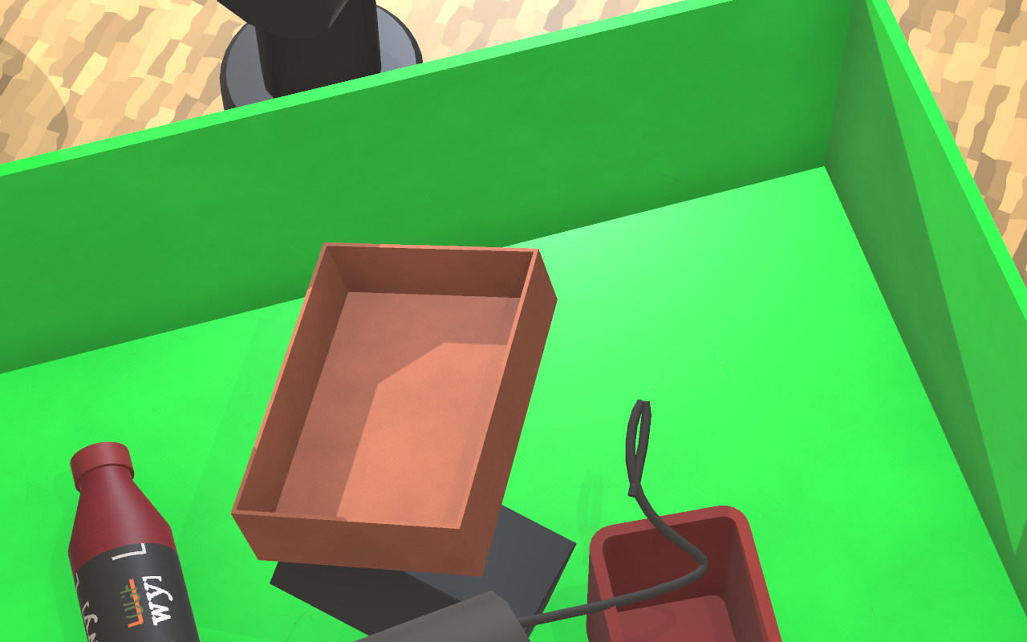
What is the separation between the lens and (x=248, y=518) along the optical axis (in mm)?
1130

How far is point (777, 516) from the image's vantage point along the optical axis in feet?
4.18

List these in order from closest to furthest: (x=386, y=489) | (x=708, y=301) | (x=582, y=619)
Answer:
(x=386, y=489) < (x=582, y=619) < (x=708, y=301)

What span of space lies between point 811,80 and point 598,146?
0.12 meters

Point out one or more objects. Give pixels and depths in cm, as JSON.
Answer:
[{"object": "tray", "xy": [398, 408], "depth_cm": 119.1}]

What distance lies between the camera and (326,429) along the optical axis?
1193mm

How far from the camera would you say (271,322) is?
1.34 metres

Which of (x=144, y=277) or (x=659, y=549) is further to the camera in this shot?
(x=144, y=277)

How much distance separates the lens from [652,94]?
4.219 feet

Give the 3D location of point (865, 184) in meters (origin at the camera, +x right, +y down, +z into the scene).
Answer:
(0.185, -0.072, 1.326)

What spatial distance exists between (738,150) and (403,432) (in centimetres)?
28.3

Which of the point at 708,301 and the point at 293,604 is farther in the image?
the point at 708,301

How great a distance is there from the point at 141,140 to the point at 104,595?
0.22 m

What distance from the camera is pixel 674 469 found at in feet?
4.23

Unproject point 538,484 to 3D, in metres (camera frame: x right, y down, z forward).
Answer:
(0.013, 0.083, 1.286)

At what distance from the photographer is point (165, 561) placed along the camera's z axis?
3.991 feet

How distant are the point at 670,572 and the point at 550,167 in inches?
9.07

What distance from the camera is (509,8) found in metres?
1.46
